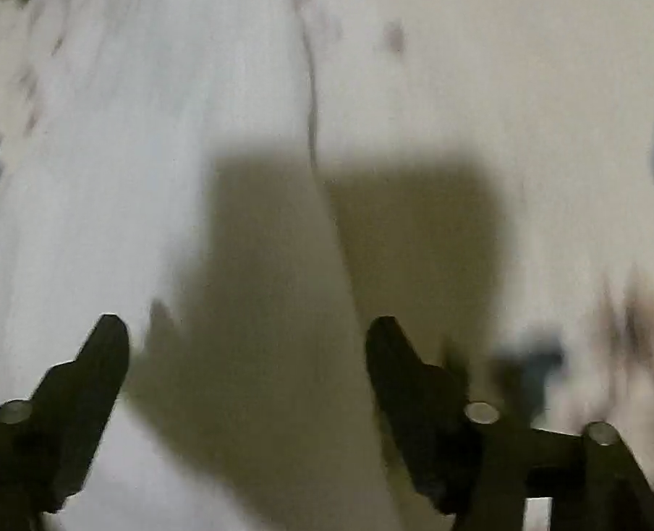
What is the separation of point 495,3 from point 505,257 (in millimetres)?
87

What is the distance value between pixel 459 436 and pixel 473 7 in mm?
133

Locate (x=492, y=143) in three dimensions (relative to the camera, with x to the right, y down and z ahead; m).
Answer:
(0.057, -0.039, 0.140)

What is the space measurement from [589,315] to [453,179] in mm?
70

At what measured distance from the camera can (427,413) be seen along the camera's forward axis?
3.29 inches

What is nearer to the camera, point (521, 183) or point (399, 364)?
point (399, 364)

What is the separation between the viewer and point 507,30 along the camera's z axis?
0.128m

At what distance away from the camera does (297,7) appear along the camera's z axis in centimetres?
15.4

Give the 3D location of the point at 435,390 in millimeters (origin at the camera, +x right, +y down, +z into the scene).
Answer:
(23, 26, 89)

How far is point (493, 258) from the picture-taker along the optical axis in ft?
0.484

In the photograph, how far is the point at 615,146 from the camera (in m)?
0.123

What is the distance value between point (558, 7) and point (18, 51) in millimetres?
319

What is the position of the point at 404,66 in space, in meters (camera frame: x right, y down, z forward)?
(0.029, -0.069, 0.145)

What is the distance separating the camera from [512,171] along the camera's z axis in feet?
0.456

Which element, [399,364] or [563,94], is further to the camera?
[563,94]

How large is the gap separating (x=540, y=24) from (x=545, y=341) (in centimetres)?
10.8

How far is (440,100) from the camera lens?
143 millimetres

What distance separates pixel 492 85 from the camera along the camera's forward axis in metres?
0.135

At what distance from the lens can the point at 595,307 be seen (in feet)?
0.447

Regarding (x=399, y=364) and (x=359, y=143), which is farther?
(x=359, y=143)

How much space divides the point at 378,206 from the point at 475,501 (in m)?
0.114
